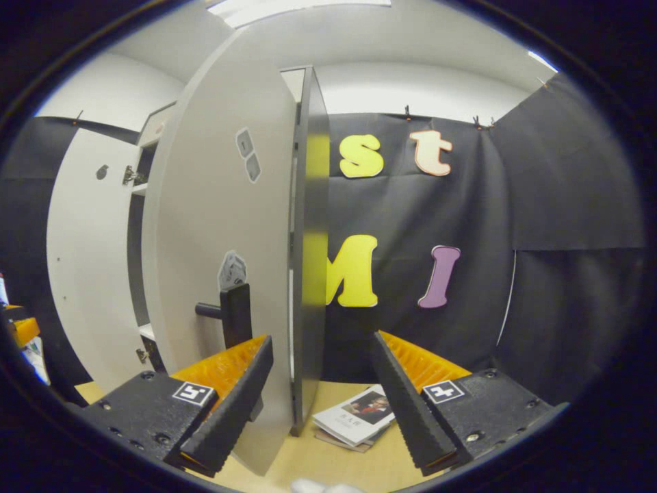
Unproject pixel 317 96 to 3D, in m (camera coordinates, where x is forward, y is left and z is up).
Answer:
(0.391, 0.017, 0.390)

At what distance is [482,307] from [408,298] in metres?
0.350

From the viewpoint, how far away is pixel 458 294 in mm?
757

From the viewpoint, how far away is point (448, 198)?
2.492ft

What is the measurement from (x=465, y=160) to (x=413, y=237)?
1.543 feet

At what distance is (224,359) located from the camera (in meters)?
0.098

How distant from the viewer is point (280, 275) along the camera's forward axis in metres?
0.299

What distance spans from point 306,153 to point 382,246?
0.570m

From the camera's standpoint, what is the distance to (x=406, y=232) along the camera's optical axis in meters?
0.799

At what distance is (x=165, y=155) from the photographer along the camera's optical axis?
0.295 ft

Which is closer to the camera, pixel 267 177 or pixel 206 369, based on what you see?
pixel 206 369

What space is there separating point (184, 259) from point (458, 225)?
88.6 cm

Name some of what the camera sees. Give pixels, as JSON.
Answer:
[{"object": "door handle", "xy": [233, 315]}]

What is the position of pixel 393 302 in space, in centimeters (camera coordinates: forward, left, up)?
(81.1, -26.0, -25.0)

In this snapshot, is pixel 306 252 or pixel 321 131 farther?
pixel 321 131

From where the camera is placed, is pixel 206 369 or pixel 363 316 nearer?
pixel 206 369

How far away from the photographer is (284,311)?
31.3cm

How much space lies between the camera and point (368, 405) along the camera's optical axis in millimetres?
478
